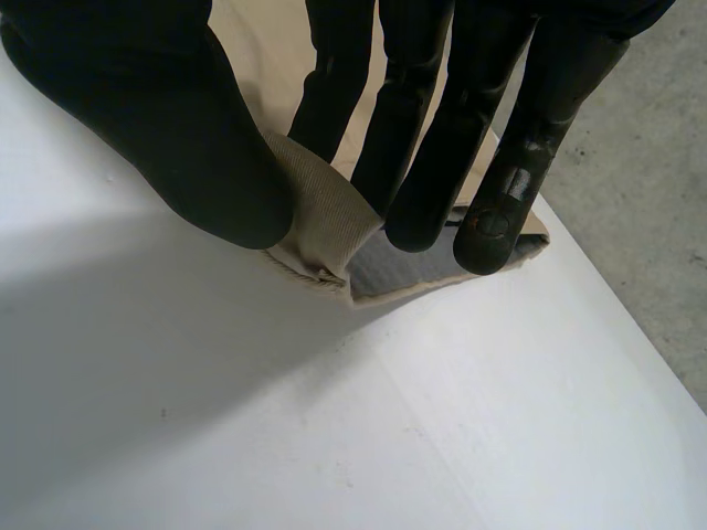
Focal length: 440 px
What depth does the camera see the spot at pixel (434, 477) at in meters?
It's about 0.19 m away.

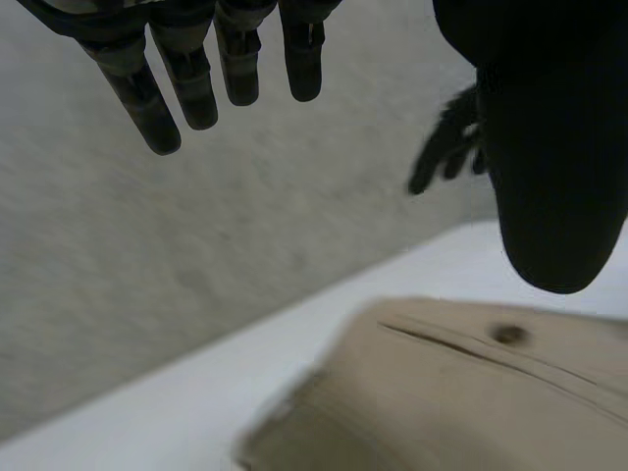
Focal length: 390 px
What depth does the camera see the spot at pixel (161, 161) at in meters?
It's about 0.56 m away.

